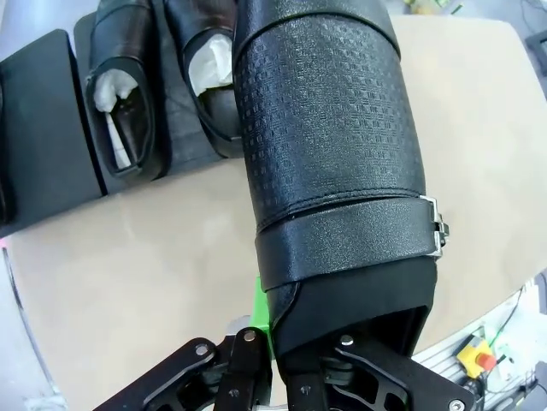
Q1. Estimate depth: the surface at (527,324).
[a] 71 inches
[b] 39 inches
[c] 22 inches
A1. c

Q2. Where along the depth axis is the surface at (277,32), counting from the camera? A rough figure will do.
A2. 4 inches

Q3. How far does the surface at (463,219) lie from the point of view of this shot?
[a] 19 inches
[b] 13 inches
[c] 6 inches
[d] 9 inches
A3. a

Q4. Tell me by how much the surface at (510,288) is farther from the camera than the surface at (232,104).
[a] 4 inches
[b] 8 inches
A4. b

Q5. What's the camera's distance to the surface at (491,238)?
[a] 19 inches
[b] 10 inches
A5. a

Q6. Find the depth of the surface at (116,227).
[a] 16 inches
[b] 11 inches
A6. a

